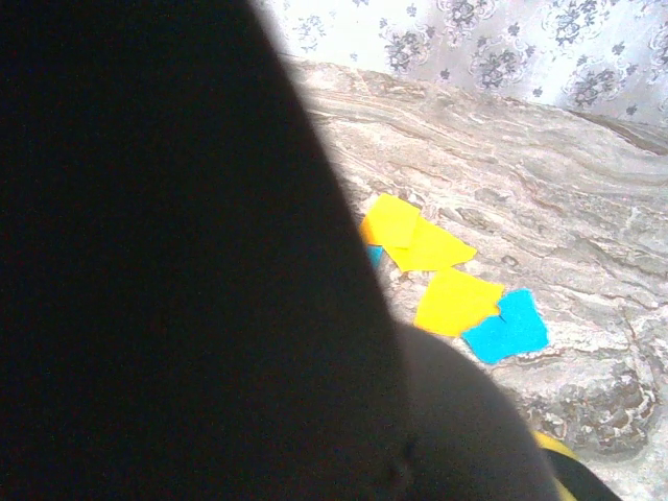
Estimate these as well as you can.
<question>So how far is the table near 543,177 from the spot at pixel 564,397? Answer in millimeters. Number only.</question>
<answer>235</answer>
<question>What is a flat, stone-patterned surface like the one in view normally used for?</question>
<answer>It is normally used for resting or working on things.</answer>
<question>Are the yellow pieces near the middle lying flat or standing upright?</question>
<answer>They are lying flat.</answer>
<question>how much further back is the spot at pixel 426,126 compared to the spot at pixel 525,309
Answer in millimeters. Number only.</question>
<answer>134</answer>
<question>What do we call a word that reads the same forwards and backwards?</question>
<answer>It is called a palindrome.</answer>
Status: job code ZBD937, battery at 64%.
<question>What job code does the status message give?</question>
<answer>ZBD937</answer>
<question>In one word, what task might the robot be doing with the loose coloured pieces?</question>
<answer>Sorting</answer>
